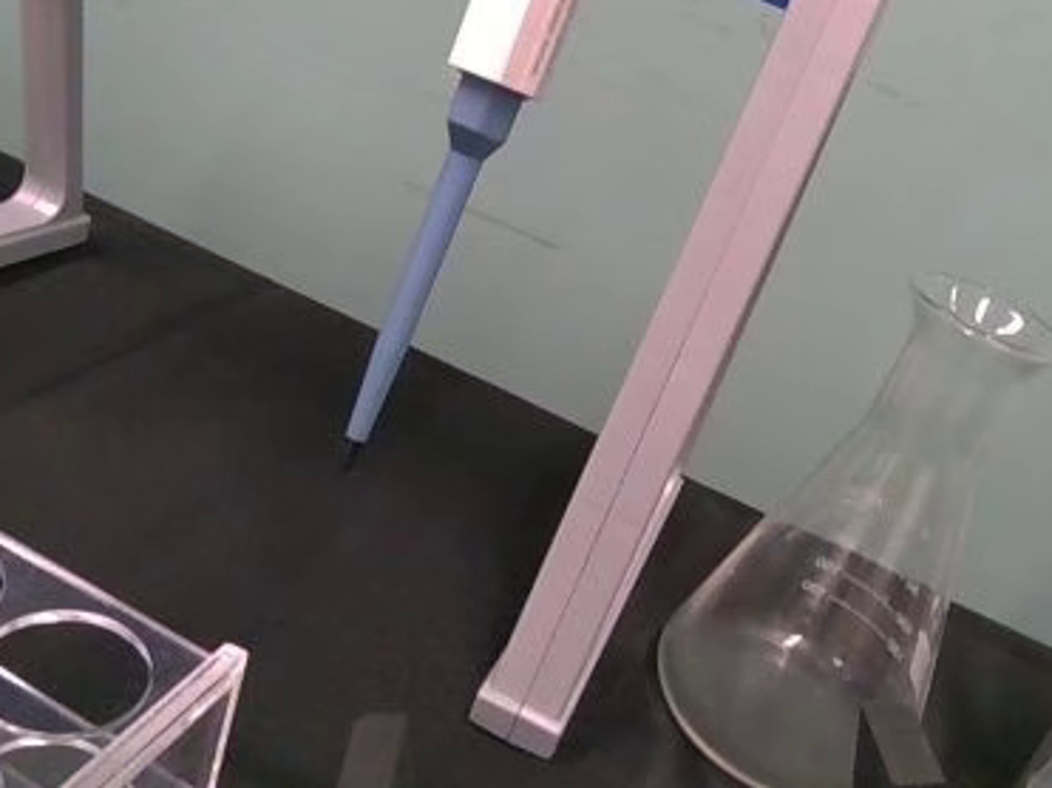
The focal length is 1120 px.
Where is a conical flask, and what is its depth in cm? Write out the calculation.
Position in the image: (818, 622)
Endpoints: (723, 764), (1040, 321)
Apparent size = sqrt((1040 - 723)^2 + (764 - 321)^2) = 545 px
Physical size: about 15.3 cm
Depth = focal length * physical size / apparent size = 1120 * 15.3 / 545 = 31.4 cm
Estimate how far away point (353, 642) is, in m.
0.326
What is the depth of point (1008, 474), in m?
0.684
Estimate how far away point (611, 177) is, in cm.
71.0
